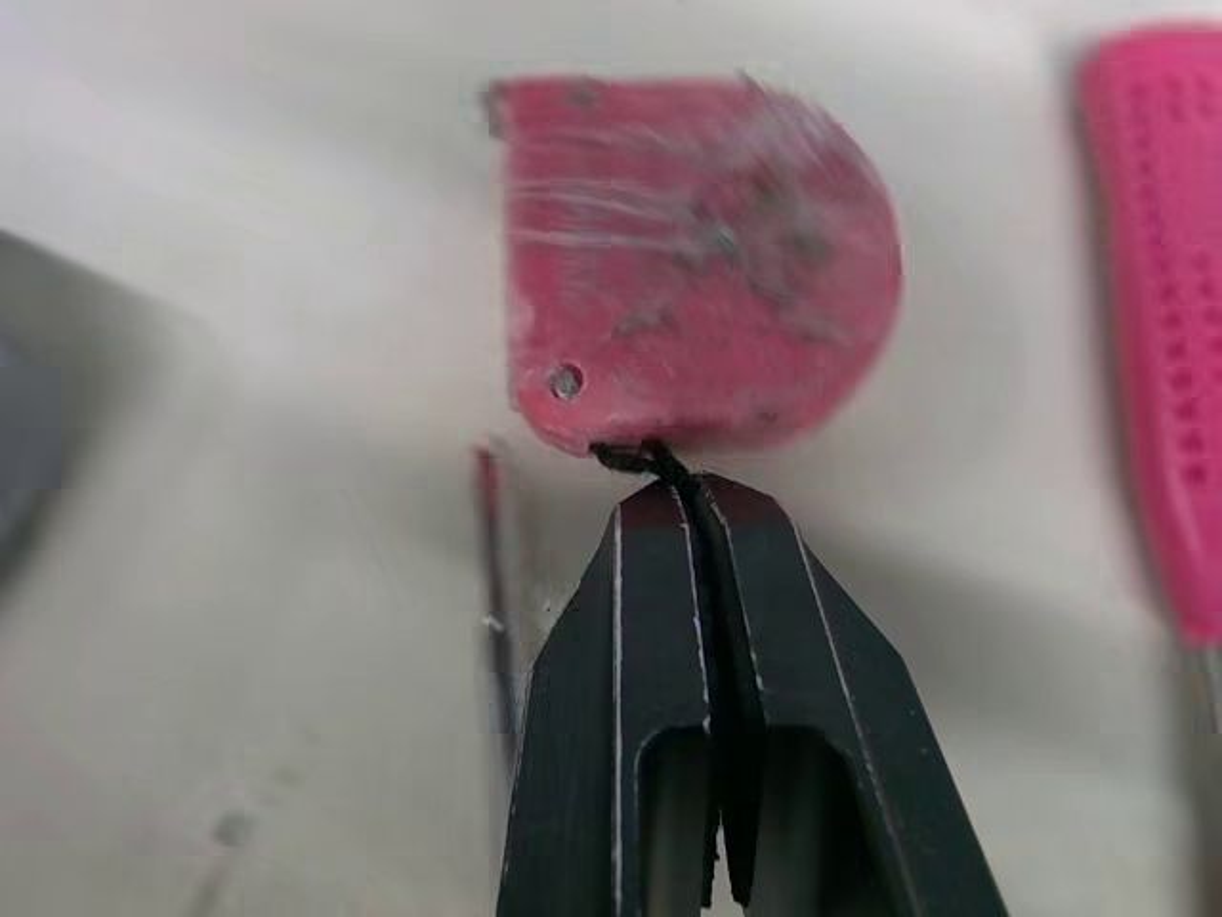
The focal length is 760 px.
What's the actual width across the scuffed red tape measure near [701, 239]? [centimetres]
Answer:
about 5.0 centimetres
